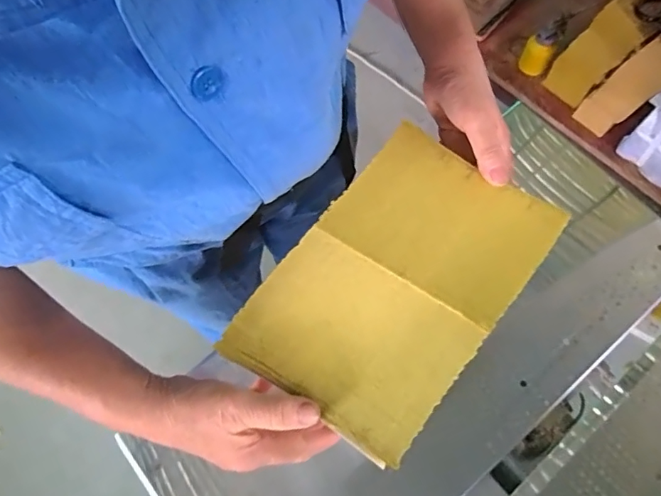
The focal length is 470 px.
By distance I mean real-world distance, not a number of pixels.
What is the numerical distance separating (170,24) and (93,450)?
4.280 feet

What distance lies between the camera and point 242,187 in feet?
0.839

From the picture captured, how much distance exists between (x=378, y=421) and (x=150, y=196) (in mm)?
225

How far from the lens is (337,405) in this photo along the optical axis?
1.142 ft

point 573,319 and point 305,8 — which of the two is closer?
point 305,8

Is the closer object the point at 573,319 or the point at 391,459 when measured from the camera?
the point at 391,459

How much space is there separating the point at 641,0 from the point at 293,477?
0.910 meters

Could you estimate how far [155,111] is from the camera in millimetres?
207

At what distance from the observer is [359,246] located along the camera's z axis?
386mm

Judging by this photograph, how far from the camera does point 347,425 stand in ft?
1.134

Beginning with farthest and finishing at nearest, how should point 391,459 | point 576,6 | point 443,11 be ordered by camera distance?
point 576,6 > point 443,11 > point 391,459

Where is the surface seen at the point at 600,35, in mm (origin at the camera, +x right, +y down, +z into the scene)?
(497, -390, 871)

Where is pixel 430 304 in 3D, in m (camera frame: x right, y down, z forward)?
(0.077, 0.044, 0.367)

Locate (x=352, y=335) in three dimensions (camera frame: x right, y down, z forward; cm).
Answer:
(1.7, 6.7, 36.3)

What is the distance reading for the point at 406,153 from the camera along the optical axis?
1.349 ft

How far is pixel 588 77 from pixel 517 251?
2.461ft

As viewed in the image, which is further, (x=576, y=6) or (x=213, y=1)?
(x=576, y=6)

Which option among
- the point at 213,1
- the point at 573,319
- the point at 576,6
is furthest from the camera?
the point at 576,6

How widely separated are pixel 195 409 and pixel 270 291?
10.2 centimetres

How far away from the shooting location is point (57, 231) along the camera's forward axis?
0.220m

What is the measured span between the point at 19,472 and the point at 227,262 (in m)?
1.057

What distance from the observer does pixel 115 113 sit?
7.81 inches

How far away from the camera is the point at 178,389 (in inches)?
13.43
